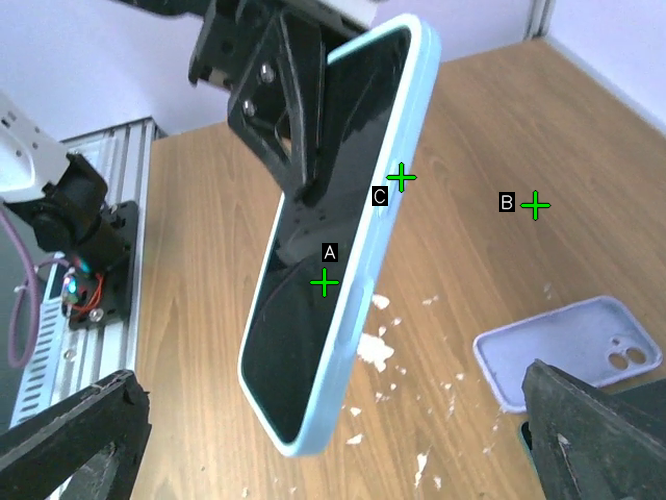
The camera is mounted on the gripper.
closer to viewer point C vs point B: Point C.
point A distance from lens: 139 mm.
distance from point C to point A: 43 mm.
